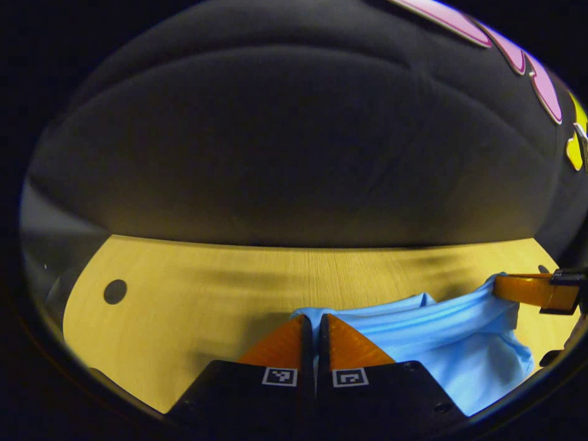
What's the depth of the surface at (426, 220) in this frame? I'd say 22.1 cm.
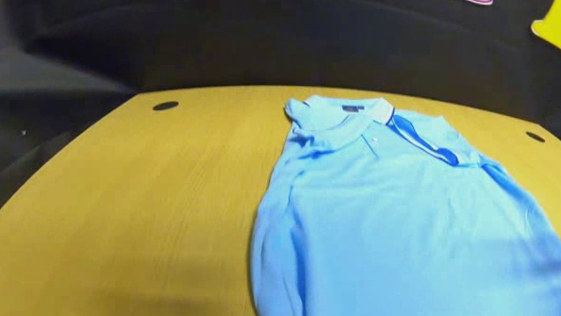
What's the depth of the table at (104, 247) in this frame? I'd say 23.2 cm.
